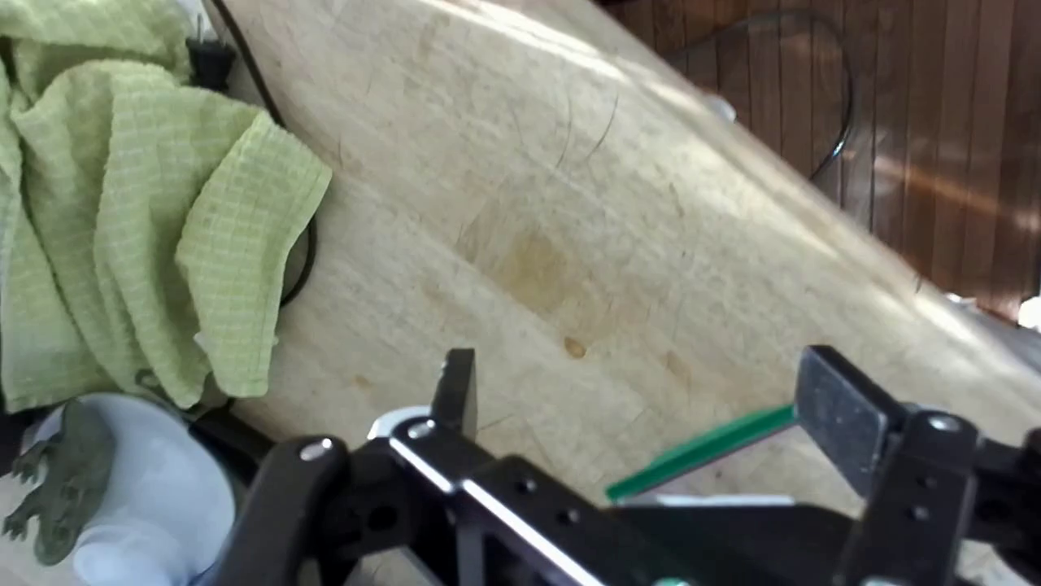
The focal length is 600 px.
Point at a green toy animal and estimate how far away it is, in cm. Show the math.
Pixel: (64, 488)
Endpoints: (21, 457), (99, 506)
Apparent size = sqrt((99 - 21)^2 + (506 - 457)^2) = 92 px
Real size: about 7.6 cm
Distance from the camera = focal length * real size / apparent size = 600 * 7.6 / 92 = 49.6 cm
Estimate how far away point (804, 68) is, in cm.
121.4
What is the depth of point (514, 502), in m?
0.088
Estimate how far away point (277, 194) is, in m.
0.384
